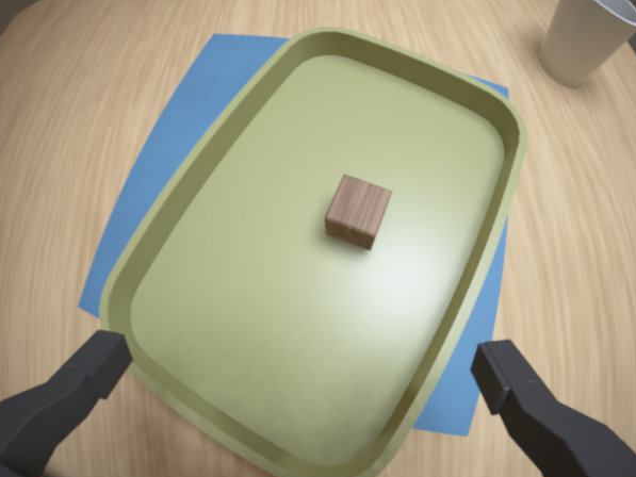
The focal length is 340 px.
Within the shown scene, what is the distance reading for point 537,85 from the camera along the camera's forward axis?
223 millimetres

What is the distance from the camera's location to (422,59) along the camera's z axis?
197 millimetres

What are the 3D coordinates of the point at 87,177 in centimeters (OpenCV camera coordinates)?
(-18.1, -4.8, 21.8)

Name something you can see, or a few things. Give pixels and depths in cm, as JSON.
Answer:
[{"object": "cup", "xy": [585, 29], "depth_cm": 16.0}, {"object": "cube", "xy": [357, 212], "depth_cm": 16.3}, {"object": "tray", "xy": [297, 297], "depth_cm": 17.9}]

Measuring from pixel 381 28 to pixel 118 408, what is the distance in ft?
1.15

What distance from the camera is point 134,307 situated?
0.18 m

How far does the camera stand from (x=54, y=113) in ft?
0.81

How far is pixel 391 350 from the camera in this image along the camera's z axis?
0.551 feet

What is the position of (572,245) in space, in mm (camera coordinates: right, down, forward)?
(172, 5, 182)

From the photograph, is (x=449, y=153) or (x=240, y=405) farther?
(x=449, y=153)

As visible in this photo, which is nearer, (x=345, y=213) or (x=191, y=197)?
(x=345, y=213)

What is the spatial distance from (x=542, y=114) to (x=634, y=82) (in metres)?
0.19

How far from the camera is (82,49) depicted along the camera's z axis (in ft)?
0.91

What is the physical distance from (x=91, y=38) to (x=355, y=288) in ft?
1.31

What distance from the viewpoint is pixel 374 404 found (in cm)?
16.0

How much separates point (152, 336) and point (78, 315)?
68 millimetres

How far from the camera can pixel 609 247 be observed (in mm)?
179

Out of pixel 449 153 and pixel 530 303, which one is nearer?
pixel 530 303
